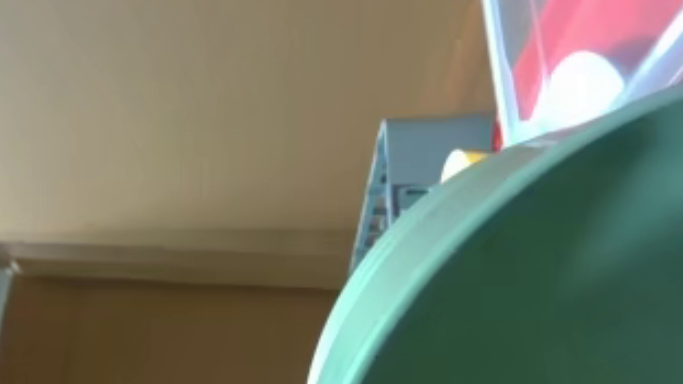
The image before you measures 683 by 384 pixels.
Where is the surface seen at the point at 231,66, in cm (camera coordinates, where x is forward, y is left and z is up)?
(80.4, 12.5, 14.1)

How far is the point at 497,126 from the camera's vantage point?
571 mm

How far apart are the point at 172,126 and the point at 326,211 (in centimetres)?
32.8

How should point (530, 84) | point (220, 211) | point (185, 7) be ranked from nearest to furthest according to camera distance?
point (530, 84)
point (185, 7)
point (220, 211)

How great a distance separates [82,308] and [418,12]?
0.807 m

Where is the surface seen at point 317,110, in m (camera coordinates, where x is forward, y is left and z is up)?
(0.890, 0.031, 0.100)

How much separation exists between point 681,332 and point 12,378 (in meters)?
1.230

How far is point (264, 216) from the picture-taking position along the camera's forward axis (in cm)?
114.1

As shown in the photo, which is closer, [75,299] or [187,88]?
[187,88]

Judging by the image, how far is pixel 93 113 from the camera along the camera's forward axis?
0.868 metres

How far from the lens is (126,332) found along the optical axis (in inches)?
47.40

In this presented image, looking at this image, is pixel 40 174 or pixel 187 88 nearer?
pixel 187 88

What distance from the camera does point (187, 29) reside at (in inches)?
29.26

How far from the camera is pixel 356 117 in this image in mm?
911

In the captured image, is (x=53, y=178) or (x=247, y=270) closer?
(x=53, y=178)

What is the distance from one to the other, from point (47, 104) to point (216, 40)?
24.3 cm

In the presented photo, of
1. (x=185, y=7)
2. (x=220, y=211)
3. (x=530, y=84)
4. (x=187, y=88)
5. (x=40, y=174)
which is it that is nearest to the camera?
(x=530, y=84)

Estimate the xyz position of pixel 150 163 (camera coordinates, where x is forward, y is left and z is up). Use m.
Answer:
(0.983, 0.267, 0.040)

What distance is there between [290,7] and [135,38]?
17.2 cm

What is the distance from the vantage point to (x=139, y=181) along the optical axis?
1.026 meters

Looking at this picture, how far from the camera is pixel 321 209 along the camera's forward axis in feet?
3.719

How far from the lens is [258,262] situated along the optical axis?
123.5cm

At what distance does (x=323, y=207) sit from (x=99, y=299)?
17.28 inches
